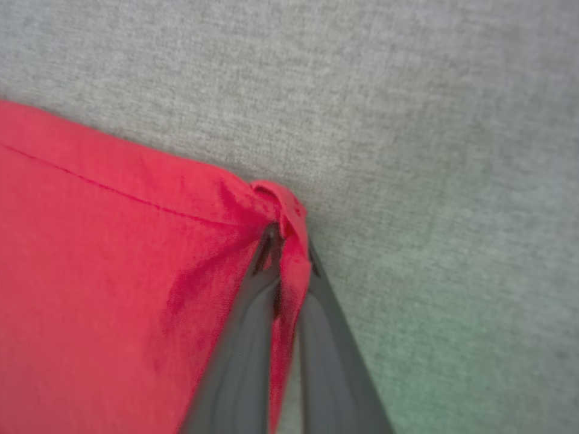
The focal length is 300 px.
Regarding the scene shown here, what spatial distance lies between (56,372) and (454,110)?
169 millimetres

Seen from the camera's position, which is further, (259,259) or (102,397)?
(102,397)

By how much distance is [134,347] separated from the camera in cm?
10.4

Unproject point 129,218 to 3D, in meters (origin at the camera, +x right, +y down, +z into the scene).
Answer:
(-0.054, 0.000, 0.098)

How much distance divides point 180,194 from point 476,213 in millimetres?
90

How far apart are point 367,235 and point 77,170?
0.326ft

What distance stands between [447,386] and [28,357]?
157 millimetres

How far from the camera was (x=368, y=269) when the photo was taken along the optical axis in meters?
0.092

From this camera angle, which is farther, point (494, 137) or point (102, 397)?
point (102, 397)

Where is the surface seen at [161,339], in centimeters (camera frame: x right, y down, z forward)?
(-4.5, 4.3, 10.2)

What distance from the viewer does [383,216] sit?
0.294 feet

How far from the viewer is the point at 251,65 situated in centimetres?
9.1

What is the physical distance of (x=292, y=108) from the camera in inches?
3.55

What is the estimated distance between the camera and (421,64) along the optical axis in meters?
0.085

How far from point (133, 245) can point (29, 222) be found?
44mm

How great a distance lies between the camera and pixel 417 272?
0.090 m

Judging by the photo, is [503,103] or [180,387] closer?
[503,103]

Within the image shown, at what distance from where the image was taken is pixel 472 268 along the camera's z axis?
8.8 cm

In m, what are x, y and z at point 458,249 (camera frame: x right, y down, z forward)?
(0.050, 0.009, 0.088)

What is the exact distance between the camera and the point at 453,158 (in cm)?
8.6
